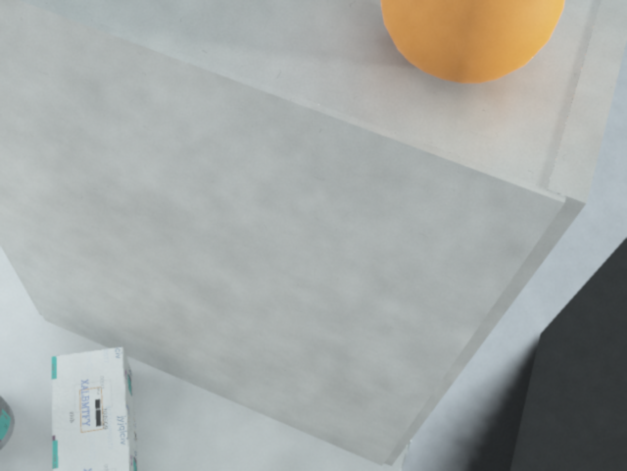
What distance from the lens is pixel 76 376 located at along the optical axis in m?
0.68

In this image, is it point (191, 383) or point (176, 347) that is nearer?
point (176, 347)

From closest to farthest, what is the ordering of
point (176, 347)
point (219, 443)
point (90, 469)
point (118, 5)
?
point (118, 5), point (90, 469), point (176, 347), point (219, 443)

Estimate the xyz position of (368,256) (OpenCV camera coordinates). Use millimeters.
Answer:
(32, 12, 417)

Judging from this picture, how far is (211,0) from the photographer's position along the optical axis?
1.189 ft

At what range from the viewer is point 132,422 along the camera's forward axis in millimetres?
706

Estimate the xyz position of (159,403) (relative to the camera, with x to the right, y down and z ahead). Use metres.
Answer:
(-0.157, 0.171, 0.743)

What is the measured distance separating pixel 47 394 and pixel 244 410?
19.9 centimetres

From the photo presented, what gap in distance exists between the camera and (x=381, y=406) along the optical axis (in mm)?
599

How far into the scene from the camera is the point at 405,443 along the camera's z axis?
659 mm

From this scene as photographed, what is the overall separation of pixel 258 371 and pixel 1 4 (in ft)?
1.26

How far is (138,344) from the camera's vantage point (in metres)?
0.72

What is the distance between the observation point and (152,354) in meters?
0.73

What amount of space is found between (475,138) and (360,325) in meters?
0.20

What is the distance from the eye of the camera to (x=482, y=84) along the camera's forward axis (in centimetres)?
34.9

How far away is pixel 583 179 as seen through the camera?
325 millimetres

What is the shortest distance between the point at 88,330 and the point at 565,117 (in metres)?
0.55

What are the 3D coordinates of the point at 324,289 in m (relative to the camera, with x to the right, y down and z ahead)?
(0.007, 0.035, 0.471)

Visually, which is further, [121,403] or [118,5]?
[121,403]

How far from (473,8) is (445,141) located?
0.202 feet

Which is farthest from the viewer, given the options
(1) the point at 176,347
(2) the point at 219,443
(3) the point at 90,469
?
(2) the point at 219,443

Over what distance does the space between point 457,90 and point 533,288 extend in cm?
168.6
